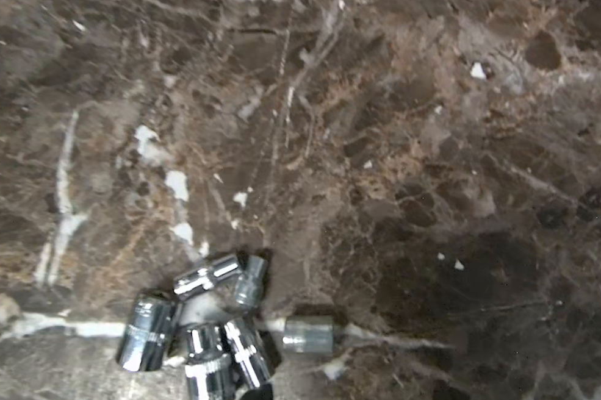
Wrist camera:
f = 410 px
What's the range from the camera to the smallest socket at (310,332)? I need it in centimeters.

About 16 cm.

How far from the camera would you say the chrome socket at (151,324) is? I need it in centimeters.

It's 15 cm away.

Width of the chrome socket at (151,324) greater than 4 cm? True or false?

False.

